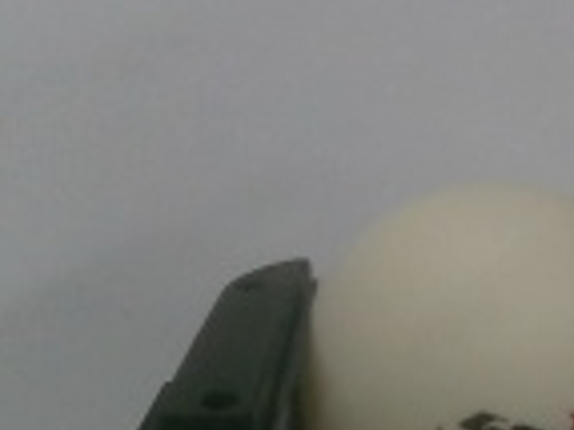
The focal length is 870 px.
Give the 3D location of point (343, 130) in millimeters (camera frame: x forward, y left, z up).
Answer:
(182, -12, 17)

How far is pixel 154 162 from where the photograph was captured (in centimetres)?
17.4

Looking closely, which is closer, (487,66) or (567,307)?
(567,307)

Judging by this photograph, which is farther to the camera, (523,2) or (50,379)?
(523,2)

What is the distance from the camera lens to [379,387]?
0.070 m

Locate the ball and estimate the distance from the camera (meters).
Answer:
(491, 379), 0.065 meters

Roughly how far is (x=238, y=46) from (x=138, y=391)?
79mm

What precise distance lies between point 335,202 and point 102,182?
44mm

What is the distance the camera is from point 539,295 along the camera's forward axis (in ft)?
0.221

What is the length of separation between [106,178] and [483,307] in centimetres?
11.6

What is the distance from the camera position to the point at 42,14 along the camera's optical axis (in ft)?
0.626

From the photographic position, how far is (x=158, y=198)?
0.169 metres

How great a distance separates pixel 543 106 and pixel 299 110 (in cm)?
5.5

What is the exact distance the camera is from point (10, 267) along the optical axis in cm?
16.0

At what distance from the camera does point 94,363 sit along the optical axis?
15.1 centimetres

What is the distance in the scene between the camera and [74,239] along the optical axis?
0.164 m

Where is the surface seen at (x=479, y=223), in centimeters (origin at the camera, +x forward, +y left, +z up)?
(7.3, -1.6, -0.1)

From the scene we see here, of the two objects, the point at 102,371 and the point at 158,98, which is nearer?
the point at 102,371
